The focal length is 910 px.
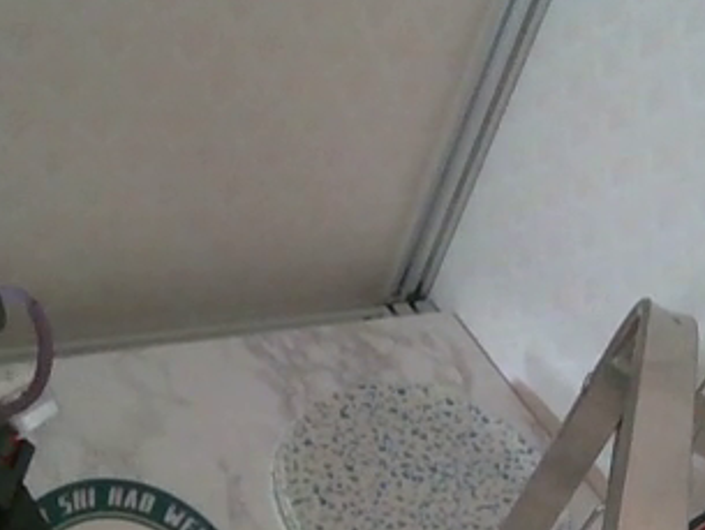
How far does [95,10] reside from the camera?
690 millimetres

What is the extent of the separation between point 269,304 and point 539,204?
312mm

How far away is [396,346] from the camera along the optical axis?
92.9cm

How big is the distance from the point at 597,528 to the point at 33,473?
0.48m

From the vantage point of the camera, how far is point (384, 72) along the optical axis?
864 mm

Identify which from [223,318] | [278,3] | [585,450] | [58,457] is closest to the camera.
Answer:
[585,450]

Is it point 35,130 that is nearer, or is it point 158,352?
point 35,130

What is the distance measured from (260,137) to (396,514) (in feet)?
1.18

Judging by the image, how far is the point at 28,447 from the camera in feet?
1.53

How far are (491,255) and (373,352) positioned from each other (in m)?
0.16

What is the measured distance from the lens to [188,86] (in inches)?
30.33

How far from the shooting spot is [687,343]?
1.014 ft

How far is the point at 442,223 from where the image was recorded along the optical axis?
997 mm

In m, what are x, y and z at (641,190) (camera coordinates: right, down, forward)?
(0.247, -0.063, 0.766)

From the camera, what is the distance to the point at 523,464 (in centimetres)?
81.5

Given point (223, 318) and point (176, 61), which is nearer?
point (176, 61)

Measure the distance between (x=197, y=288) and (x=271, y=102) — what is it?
0.706 ft

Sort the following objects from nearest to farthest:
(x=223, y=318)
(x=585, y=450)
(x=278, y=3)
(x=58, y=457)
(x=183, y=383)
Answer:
(x=585, y=450)
(x=58, y=457)
(x=278, y=3)
(x=183, y=383)
(x=223, y=318)

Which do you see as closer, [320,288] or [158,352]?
[158,352]

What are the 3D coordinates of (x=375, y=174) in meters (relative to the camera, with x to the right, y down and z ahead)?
(0.025, -0.093, 0.944)

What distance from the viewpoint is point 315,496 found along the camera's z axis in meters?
0.72

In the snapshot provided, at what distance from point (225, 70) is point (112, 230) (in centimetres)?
17.9

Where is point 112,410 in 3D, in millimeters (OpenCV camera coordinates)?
(-199, 121, 761)
